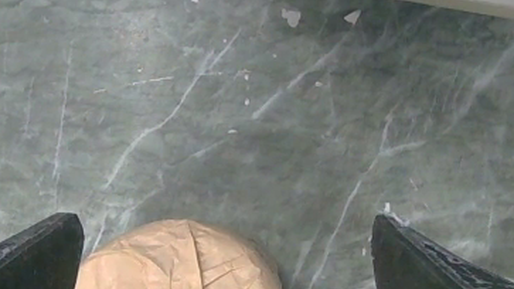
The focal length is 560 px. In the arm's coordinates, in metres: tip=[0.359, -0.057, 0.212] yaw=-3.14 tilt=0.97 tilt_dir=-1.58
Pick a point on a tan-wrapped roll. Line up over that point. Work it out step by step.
Tan-wrapped roll: pixel (173, 272)
Going straight down, the gripper lands at: (249, 220)
Error right in the image ≈ -0.031 m
Error up in the image ≈ -0.019 m
Image right, in the arm's axes = (cos(yaw), sin(yaw)) = (cos(-3.14), sin(-3.14)) = (-1.000, -0.002)
Image up, in the arm's axes = (-sin(yaw), cos(yaw)) = (0.002, -1.000)
Move = error right × image right + error up × image up = -0.031 × (-1.000, -0.002) + (-0.019) × (0.002, -1.000) = (0.031, 0.019) m
New position = tip + move = (0.359, -0.057) + (0.031, 0.019) = (0.390, -0.038) m
Distance to move = √(0.031² + 0.019²) = 0.036 m
Lined up to begin with (within 0.02 m)? 0.036 ≥ 0.02, so no
